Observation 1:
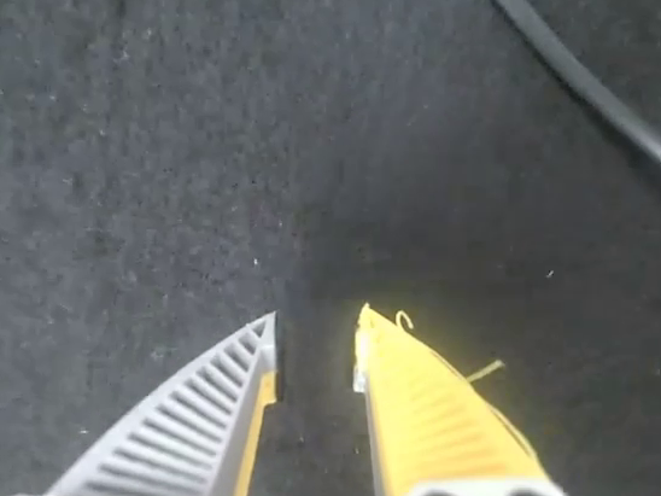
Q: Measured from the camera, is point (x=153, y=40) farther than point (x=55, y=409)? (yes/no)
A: No
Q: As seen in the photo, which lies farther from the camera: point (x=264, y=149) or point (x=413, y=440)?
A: Point (x=264, y=149)
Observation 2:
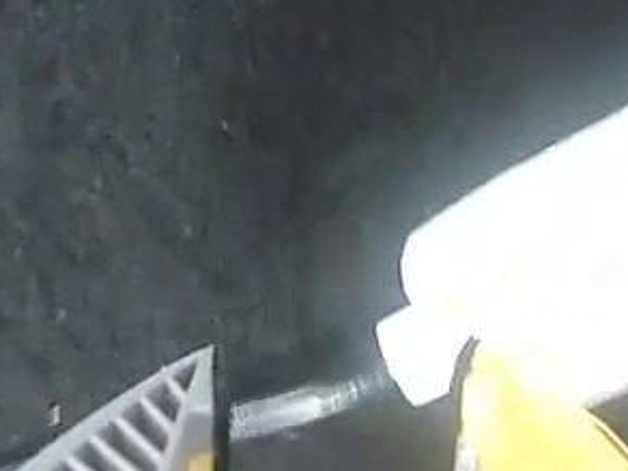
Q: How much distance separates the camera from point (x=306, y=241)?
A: 15 cm
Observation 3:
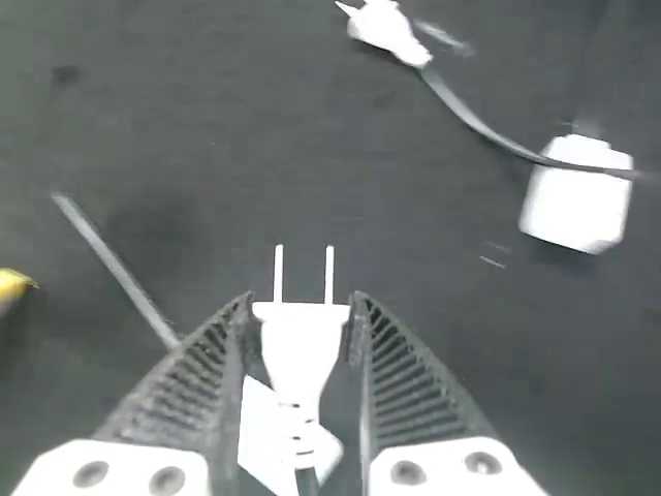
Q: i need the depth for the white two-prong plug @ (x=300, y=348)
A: 12 cm
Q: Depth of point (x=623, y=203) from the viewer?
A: 23 cm
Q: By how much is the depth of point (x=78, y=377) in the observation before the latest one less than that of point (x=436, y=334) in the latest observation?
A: 6 cm
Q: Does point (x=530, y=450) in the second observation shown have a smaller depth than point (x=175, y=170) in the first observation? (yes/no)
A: Yes
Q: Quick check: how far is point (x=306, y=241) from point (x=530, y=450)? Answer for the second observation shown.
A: 6 cm
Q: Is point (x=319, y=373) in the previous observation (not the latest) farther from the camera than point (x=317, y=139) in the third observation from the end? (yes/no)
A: Yes
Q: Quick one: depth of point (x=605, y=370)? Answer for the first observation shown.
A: 14 cm
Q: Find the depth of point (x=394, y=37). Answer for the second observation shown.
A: 14 cm
